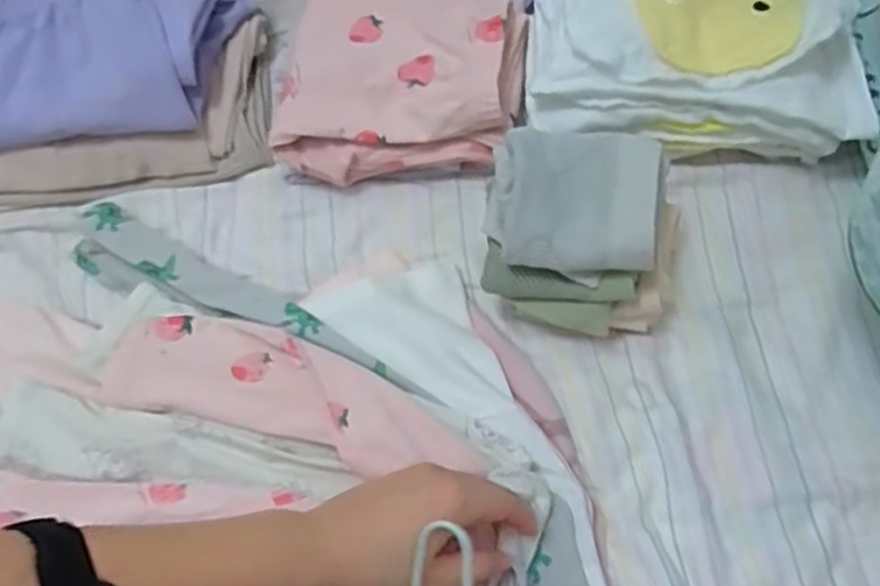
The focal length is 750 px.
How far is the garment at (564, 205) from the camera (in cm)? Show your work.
Edge pixels: (487, 205), (660, 205)
Actual span ≈ 10.8 cm
Span in the image = 660 - 487 = 173 px
Distance = focal length * actual span / span in the image = 750 * 10.8 / 173 = 46.8 cm
